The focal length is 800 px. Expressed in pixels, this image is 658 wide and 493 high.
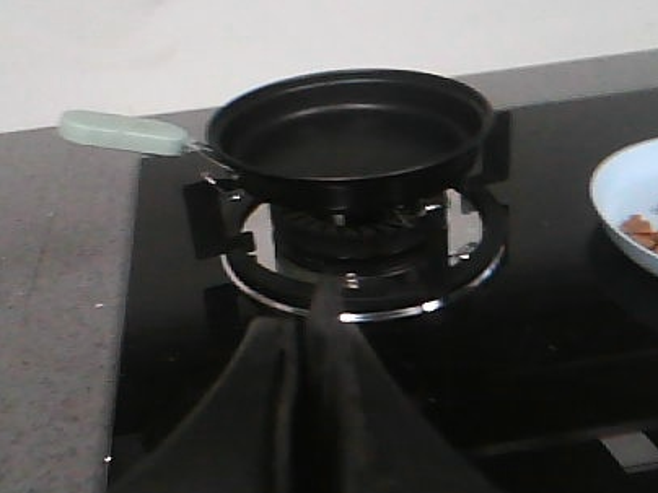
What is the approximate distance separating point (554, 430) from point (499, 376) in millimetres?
39

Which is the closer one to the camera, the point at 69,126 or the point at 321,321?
the point at 321,321

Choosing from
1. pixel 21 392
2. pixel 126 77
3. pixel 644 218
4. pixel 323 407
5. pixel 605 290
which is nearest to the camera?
pixel 323 407

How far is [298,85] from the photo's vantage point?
1.714ft

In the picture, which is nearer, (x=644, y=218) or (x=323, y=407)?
(x=323, y=407)

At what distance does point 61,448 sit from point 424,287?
20.0 cm

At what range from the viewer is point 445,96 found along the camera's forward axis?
494 millimetres

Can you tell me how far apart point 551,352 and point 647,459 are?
74 millimetres

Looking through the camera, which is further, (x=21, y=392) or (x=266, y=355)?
(x=21, y=392)

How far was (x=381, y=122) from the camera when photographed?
51.3 centimetres

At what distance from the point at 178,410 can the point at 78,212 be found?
0.782 feet

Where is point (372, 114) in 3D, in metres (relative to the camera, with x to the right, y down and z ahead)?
(0.028, -0.086, 0.519)

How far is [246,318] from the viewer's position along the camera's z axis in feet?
1.466

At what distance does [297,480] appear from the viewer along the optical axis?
0.305 ft

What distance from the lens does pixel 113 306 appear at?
47.1 centimetres

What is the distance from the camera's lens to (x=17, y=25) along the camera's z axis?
2.181 feet

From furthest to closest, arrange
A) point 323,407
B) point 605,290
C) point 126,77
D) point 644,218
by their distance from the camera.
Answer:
point 126,77 → point 644,218 → point 605,290 → point 323,407

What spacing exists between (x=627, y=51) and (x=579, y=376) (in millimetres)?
483

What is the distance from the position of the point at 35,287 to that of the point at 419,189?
251 mm

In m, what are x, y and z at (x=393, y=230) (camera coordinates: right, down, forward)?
(0.036, -0.009, 0.447)

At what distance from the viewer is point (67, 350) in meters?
0.440

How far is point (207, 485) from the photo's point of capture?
7.3cm

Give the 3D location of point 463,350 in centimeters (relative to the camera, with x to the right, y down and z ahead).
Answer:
(6.8, 5.2, 41.0)
